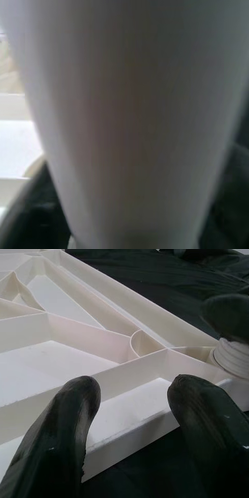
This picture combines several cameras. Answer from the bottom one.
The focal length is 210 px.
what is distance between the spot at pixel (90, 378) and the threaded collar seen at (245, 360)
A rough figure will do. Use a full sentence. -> From the spot at pixel (90, 378) to the threaded collar seen at (245, 360) it is 0.09 m.
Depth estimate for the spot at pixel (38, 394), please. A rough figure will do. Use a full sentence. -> From the lens, the spot at pixel (38, 394) is about 0.11 m away.
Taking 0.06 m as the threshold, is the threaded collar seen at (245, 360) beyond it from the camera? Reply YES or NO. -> YES
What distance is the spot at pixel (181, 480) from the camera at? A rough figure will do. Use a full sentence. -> The distance between the lens and the spot at pixel (181, 480) is 0.12 m.
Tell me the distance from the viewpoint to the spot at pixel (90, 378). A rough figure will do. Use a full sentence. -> The camera sees the spot at pixel (90, 378) at a depth of 0.10 m.
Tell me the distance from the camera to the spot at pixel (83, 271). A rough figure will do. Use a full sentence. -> The distance between the camera and the spot at pixel (83, 271) comes out to 0.33 m.
